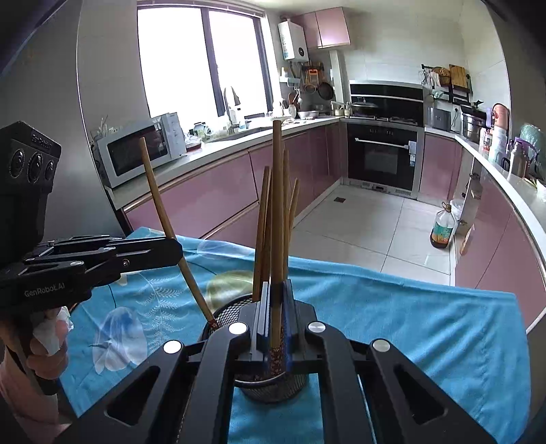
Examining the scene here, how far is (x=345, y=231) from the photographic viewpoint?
5.238 ft

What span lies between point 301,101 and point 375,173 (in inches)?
46.38

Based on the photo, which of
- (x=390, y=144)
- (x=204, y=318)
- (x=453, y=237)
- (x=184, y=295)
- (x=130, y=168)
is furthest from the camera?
(x=390, y=144)

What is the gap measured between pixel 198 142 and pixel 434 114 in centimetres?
208.3

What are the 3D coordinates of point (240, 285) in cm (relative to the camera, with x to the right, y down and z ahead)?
(-5.2, 7.6, 31.8)

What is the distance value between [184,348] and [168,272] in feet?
1.141

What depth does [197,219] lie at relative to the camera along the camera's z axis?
0.937m

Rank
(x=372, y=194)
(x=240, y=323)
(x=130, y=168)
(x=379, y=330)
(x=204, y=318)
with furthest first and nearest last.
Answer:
(x=372, y=194) > (x=130, y=168) > (x=204, y=318) > (x=379, y=330) > (x=240, y=323)

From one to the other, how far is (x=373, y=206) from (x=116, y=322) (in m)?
2.041

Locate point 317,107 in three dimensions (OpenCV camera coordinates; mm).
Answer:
(552, -1626, 2250)

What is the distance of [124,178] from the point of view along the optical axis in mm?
757

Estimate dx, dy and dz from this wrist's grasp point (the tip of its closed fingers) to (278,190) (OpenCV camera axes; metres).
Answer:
(0.001, -0.059, -0.030)

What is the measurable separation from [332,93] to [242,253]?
8.899 ft

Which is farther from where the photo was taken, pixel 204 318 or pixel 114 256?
pixel 204 318

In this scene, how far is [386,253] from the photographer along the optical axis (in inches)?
51.90

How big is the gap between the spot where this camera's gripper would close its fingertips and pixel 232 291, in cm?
19.9

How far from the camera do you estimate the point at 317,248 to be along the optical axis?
147.8 cm

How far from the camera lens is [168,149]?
33.07 inches

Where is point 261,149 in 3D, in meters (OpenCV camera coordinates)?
(-0.074, -0.506, 1.150)

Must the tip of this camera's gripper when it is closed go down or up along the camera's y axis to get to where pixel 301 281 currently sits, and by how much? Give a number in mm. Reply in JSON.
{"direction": "down", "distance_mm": 32}

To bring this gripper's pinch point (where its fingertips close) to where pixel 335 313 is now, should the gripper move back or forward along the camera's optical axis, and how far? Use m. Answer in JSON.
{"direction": "forward", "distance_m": 0.127}

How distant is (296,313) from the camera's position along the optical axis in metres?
0.090

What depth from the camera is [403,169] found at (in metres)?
1.765

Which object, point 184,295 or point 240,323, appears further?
point 184,295

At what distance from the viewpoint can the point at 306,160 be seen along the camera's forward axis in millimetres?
1599

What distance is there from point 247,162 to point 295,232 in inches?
29.68

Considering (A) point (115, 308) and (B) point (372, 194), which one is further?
(B) point (372, 194)
